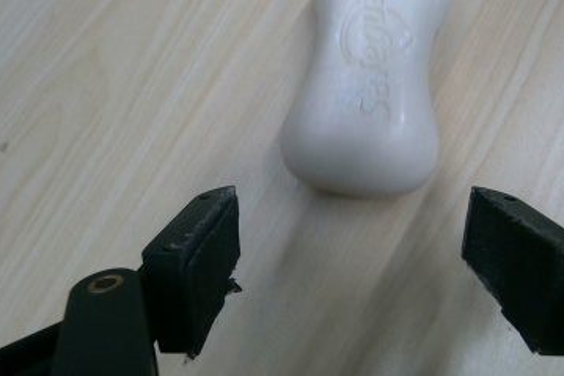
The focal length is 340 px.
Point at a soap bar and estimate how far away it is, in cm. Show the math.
Location: (365, 99)
Endpoints: (298, 90), (430, 99)
Apparent span = √((430 - 298)² + (99 - 90)²) = 132 px
True span ≈ 4.2 cm
Depth = focal length · true span / apparent span = 340 · 4.2 / 132 = 10.8 cm
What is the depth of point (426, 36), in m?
0.11
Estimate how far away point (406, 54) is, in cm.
10.5
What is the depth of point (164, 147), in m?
0.14
